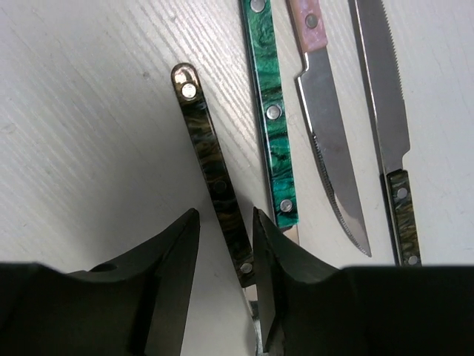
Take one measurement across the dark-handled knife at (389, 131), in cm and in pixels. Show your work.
Real span ≈ 2.0 cm
Endpoints: (373, 134), (408, 128)
Apparent span = √((408 - 373)² + (134 - 128)²) = 36 px
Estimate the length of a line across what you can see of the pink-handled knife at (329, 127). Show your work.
Real span ≈ 1.9 cm
Endpoints: (309, 132), (343, 125)
Apparent span = √((343 - 309)² + (132 - 125)²) = 35 px
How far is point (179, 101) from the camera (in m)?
0.129
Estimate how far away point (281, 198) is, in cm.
14.8
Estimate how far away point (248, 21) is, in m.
0.123
